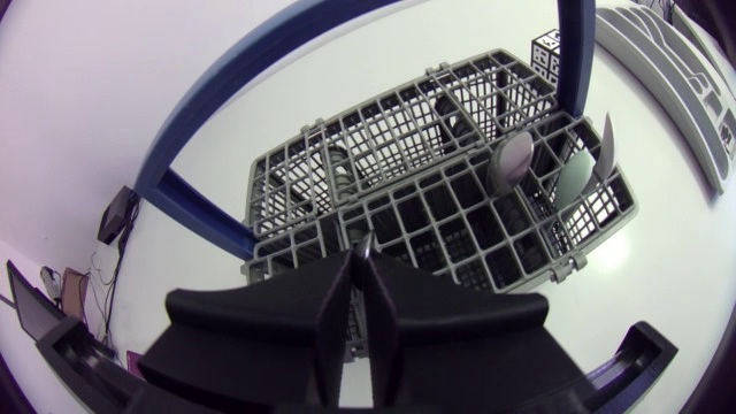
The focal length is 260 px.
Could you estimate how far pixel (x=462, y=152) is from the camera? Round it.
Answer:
13 centimeters
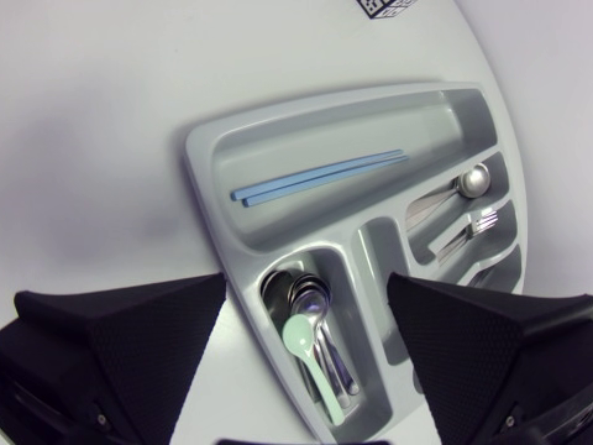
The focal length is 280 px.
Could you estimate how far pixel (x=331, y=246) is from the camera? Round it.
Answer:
18 centimeters
